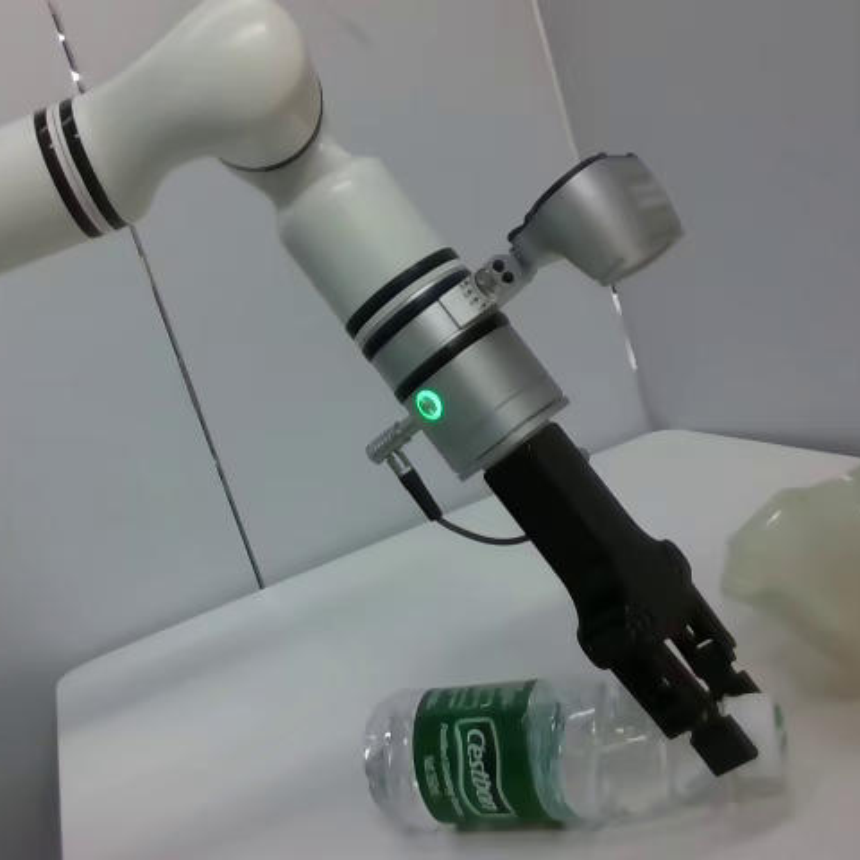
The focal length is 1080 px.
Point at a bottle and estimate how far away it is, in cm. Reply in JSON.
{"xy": [527, 753], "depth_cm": 47.8}
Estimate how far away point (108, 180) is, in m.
0.480
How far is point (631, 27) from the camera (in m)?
0.868
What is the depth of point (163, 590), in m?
0.928
